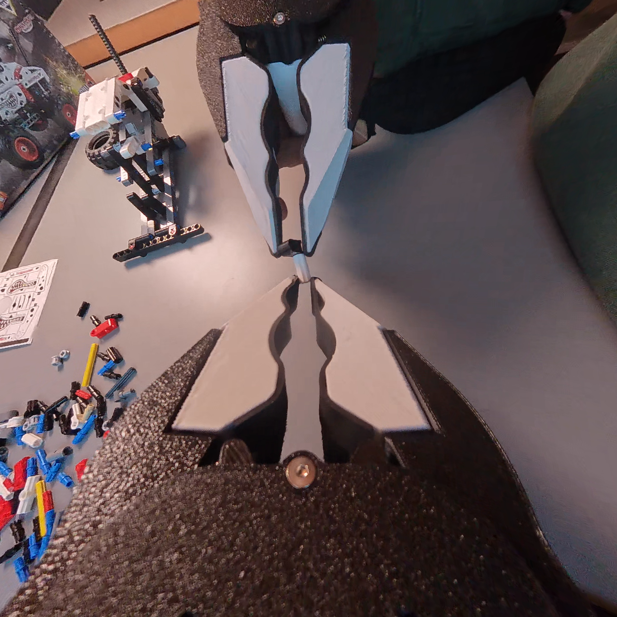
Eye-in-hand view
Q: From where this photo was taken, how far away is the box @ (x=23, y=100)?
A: Roughly 36.3 centimetres from the viewpoint.
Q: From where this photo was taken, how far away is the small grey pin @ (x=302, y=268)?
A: Roughly 14.7 centimetres from the viewpoint.
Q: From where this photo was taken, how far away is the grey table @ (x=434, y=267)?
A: Roughly 19.3 centimetres from the viewpoint.
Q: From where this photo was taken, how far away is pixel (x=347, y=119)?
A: Roughly 12.9 centimetres from the viewpoint.
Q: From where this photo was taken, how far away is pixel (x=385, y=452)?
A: Roughly 6.0 centimetres from the viewpoint.
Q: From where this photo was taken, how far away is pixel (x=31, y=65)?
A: Roughly 35.9 centimetres from the viewpoint.
